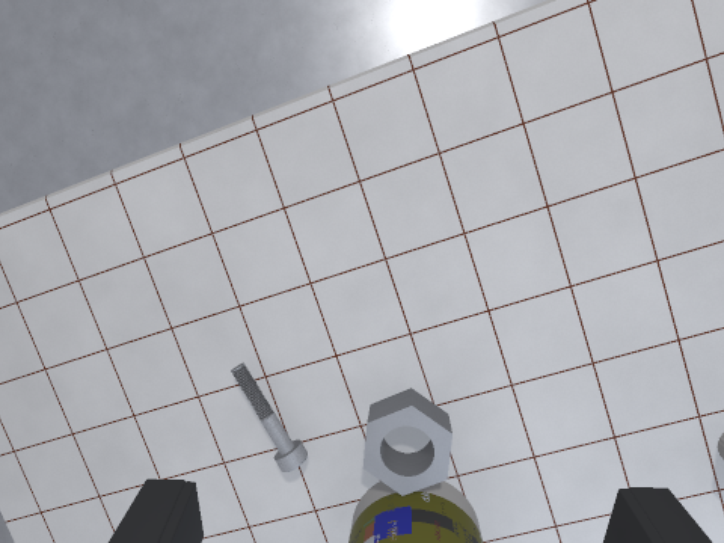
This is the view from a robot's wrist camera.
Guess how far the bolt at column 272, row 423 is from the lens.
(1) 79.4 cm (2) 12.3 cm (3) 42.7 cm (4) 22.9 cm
4
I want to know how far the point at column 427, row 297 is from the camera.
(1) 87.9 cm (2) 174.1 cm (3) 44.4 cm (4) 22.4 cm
4
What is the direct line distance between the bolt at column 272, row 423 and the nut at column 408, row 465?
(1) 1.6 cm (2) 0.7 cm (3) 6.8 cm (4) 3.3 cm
3
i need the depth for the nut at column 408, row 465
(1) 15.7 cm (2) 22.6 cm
2
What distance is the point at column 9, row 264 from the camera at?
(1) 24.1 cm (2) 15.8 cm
1
